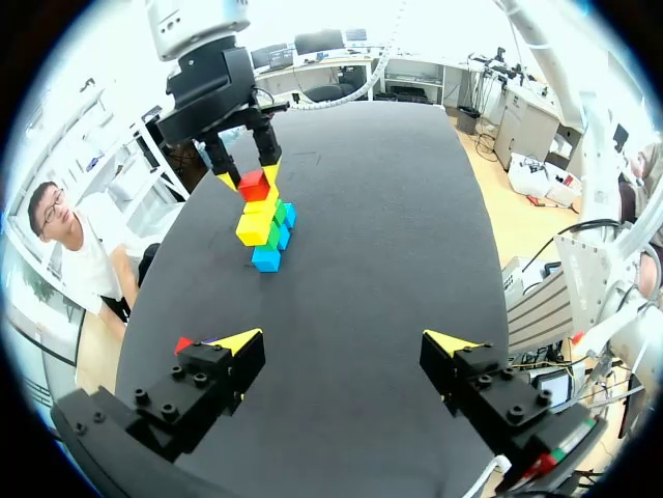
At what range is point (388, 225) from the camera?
33.3 cm

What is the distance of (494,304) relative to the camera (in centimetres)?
24.2

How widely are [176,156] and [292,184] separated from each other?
187.3cm

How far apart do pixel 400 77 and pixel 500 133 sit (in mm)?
1333

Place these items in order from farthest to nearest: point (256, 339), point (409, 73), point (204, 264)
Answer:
point (409, 73) → point (204, 264) → point (256, 339)

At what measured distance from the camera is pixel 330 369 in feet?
0.757

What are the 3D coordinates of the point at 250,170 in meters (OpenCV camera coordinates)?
(-0.223, -0.202, 0.472)

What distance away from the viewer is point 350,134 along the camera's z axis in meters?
0.507

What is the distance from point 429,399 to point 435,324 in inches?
3.76

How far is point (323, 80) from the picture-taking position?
2341mm

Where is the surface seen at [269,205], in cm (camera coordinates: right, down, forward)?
(-9.6, -6.4, 27.7)

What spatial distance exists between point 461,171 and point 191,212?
2.026 ft

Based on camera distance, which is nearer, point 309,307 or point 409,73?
point 309,307

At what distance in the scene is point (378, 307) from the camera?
0.874ft

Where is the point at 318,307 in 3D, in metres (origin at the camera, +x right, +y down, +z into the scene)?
(-0.030, 0.070, 0.276)

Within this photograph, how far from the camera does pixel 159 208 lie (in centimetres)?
152.6

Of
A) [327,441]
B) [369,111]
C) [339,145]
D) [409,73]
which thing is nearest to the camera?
[327,441]

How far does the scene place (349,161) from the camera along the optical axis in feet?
1.431

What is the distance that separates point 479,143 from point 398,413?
2.438 meters

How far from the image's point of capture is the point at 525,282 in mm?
590

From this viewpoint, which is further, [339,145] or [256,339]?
[339,145]

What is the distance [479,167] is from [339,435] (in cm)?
200.4

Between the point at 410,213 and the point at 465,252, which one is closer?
the point at 465,252
